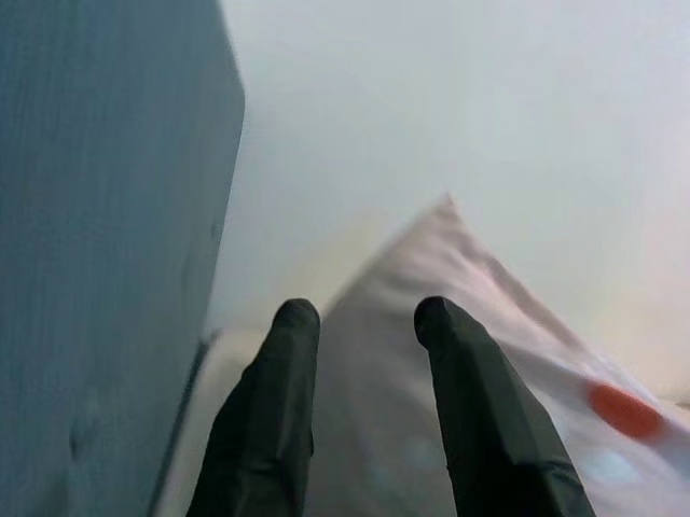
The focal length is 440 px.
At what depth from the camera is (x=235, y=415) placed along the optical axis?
0.066 metres

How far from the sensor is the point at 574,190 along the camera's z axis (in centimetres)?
83.5

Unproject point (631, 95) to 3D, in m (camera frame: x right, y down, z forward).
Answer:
(0.526, -0.303, 0.813)

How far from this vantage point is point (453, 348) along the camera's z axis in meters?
0.086

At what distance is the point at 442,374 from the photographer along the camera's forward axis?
0.092 meters

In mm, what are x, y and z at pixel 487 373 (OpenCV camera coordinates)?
(23, 19, 73)

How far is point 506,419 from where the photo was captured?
0.218 ft

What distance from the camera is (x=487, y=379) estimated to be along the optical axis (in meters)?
0.072

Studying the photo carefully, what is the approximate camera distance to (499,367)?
7.4cm

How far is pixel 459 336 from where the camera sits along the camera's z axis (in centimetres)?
8.5

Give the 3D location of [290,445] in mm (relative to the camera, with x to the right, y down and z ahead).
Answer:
(-8, 27, 63)

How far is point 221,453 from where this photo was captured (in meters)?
0.062
